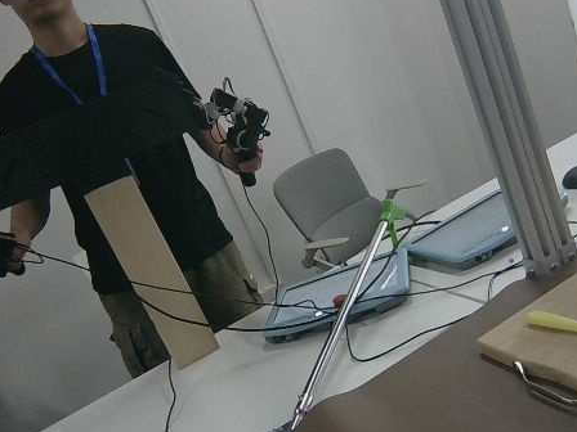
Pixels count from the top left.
### How much more distant from the viewpoint is the spot at (264, 9) than the spot at (420, 372)? (Unit: inches) Roughly is fine.
75 inches

### From this vantage point, how far off is the spot at (251, 40)? (Unit: inches) Roughly is fine.
100 inches

### quick q: the spot at (93, 27) farther from cam than the spot at (550, 212)?
Yes

### camera to the spot at (120, 216) distance pls
(Unit: inches) Roughly is fine.
45 inches

### What's the distance to the spot at (339, 342) from the camera position? (Unit: inches) Roughly is fine.
41 inches

### How long would a straight line from the spot at (264, 9) to the spot at (120, 216) be? (Unit: inches) Roughly is fine.
66 inches

